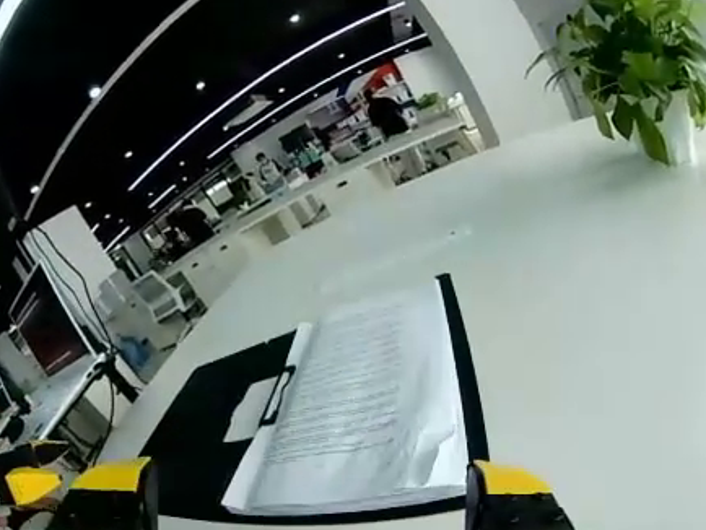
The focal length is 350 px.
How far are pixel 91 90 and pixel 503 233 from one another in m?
3.43

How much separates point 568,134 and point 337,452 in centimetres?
101.7

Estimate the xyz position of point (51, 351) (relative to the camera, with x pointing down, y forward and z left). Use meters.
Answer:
(0.180, 0.563, 0.715)

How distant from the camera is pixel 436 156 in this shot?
422.8 cm

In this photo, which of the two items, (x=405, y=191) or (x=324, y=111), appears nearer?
(x=405, y=191)

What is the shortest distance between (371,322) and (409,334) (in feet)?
0.22

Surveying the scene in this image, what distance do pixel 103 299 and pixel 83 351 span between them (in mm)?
3660

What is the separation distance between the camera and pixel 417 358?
31.9 cm

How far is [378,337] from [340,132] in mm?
5135

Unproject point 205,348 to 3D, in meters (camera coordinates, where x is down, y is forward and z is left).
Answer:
(0.176, 0.672, 0.315)

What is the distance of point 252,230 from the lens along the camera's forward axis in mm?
2965

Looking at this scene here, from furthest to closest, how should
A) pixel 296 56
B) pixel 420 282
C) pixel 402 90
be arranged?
pixel 402 90, pixel 296 56, pixel 420 282

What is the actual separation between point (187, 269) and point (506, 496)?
10.400ft

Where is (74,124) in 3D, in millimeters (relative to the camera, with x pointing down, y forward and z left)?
(-1570, 2367, 2643)

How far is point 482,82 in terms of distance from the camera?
2309 mm

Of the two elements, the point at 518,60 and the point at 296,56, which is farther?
the point at 296,56

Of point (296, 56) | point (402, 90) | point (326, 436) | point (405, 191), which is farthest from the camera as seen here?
point (402, 90)

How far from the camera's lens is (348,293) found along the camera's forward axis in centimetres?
55.8

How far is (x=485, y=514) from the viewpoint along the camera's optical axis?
97 mm

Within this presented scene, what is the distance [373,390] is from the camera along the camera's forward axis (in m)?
0.31

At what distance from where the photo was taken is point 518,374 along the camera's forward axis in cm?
25.2

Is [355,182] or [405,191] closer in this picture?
[405,191]

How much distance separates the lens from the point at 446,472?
0.19 metres
